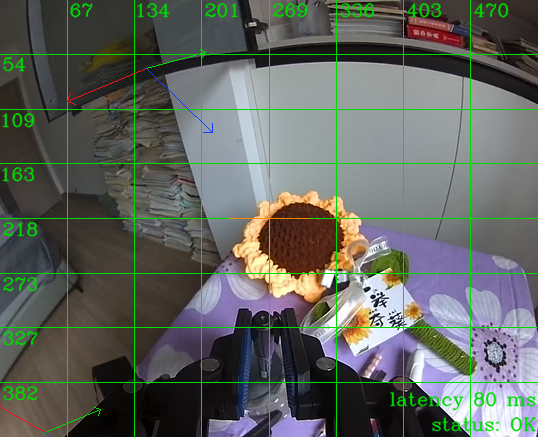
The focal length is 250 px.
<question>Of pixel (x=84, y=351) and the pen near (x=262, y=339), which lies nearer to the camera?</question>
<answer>pen near (x=262, y=339)</answer>
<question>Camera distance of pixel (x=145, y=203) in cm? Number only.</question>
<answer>124.8</answer>
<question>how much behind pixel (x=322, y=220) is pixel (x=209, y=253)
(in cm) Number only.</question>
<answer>78.5</answer>
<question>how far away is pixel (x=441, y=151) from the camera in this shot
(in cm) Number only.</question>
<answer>48.1</answer>
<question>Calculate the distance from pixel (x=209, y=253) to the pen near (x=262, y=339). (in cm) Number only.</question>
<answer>109.6</answer>
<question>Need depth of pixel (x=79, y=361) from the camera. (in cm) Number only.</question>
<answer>75.8</answer>
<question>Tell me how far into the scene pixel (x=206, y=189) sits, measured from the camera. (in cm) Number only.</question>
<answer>82.7</answer>
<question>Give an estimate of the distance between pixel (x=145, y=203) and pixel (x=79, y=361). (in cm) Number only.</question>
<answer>88.0</answer>
